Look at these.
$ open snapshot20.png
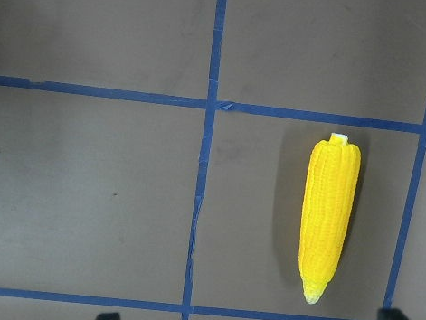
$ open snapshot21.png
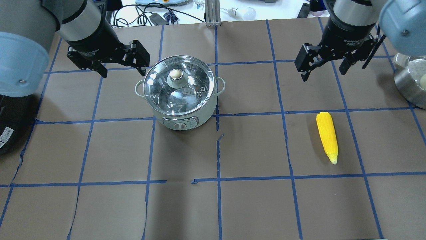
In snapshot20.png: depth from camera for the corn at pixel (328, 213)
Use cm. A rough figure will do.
43 cm
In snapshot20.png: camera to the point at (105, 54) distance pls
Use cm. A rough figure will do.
44 cm
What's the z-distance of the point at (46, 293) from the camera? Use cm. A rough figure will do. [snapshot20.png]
48 cm
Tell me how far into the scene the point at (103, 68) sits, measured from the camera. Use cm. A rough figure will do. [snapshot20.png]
44 cm
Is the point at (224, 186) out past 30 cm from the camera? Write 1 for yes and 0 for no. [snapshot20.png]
1
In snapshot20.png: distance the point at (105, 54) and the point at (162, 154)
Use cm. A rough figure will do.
12 cm
